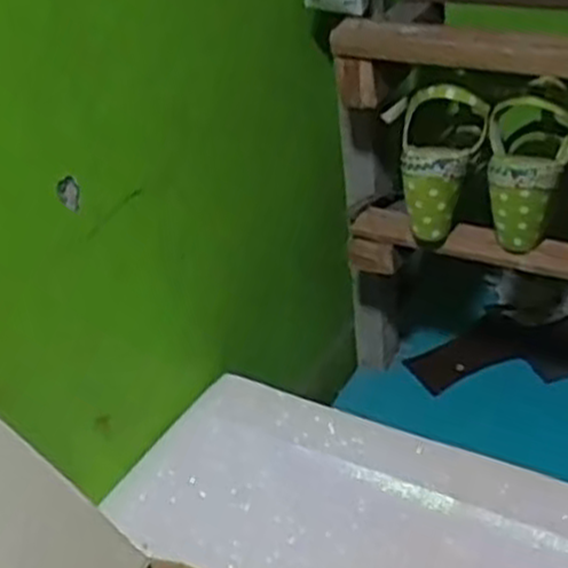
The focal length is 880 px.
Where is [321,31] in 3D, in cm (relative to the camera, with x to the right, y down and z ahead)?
(3.8, -25.8, 89.7)

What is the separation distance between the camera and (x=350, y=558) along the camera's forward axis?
0.69 m

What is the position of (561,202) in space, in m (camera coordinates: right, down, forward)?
(0.319, -0.094, 1.004)

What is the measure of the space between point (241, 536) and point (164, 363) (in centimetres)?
17.6

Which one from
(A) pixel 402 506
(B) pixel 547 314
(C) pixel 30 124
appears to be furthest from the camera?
(B) pixel 547 314

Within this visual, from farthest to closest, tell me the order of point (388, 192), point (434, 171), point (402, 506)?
point (388, 192) → point (434, 171) → point (402, 506)

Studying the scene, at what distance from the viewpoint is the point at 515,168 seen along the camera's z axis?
0.76 metres

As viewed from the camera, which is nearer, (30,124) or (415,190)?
(30,124)

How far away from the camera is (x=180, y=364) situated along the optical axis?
32.50 inches

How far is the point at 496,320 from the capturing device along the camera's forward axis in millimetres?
1169

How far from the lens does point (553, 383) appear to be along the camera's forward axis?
3.420 ft

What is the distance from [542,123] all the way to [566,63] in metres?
0.19

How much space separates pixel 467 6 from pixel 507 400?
44.5cm

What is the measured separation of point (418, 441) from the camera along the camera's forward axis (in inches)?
30.11

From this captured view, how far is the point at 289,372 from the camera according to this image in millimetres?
997

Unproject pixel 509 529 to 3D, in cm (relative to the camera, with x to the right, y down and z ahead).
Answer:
(17.5, 19.1, 68.5)

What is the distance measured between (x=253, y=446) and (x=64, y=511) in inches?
9.96

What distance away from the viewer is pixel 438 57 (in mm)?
767

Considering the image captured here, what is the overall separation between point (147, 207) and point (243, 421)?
0.21 m

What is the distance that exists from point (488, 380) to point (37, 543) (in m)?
0.65

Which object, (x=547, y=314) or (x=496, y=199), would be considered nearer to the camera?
(x=496, y=199)

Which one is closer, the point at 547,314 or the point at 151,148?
the point at 151,148

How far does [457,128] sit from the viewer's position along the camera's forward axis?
3.121 feet
